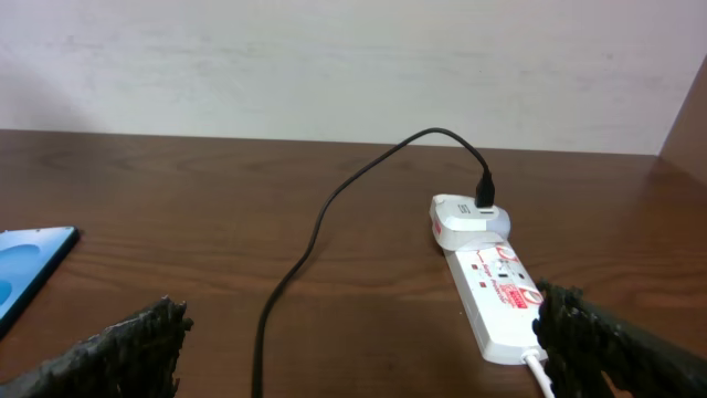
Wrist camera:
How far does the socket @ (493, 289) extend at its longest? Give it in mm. roughly 157 millimeters
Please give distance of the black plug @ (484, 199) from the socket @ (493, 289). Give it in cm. roughly 8.7 centimeters
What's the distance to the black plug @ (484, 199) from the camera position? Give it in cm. roughly 34.4 centimeters
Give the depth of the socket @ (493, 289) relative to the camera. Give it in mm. roughly 302 millimeters
